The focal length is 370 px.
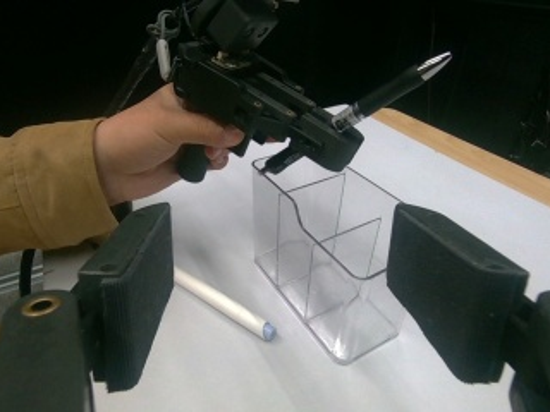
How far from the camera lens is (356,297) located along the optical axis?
220 mm

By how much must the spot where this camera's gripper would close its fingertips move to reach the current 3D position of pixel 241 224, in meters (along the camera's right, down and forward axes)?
(-0.034, 0.012, 0.278)

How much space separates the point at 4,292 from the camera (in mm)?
1176

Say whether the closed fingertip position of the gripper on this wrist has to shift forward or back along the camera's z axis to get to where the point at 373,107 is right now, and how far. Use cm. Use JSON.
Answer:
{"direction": "forward", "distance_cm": 11.3}

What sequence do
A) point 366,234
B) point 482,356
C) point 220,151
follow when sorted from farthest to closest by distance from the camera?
point 220,151 → point 366,234 → point 482,356

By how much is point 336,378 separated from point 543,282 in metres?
0.210

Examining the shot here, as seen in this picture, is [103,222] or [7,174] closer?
[7,174]

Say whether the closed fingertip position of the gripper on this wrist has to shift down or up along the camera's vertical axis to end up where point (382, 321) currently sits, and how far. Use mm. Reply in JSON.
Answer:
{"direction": "down", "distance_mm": 70}

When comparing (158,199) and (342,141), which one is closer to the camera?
(342,141)

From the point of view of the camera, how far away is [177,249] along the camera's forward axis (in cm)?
35.5

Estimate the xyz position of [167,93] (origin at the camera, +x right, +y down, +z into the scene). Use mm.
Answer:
(-80, -84, 271)

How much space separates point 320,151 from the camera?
24.9 cm

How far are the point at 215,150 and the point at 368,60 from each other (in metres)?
1.274

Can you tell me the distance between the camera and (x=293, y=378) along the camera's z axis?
25.5 cm

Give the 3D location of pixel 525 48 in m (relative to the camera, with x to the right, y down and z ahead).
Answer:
(0.903, -0.572, 1.437)

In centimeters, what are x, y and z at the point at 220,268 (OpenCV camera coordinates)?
(-5.0, 5.7, 33.6)

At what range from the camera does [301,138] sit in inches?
9.81

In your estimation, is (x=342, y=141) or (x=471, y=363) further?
(x=342, y=141)

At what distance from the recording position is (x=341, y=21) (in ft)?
4.069

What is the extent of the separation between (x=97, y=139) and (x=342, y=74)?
1.211 meters

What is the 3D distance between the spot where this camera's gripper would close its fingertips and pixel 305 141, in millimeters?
147

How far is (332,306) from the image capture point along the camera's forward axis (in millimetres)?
243

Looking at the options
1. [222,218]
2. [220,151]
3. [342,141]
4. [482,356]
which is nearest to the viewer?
[482,356]

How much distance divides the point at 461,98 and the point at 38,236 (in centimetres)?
160.0

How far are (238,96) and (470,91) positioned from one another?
153.5cm

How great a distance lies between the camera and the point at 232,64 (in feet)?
0.829

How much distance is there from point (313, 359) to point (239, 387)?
56 mm
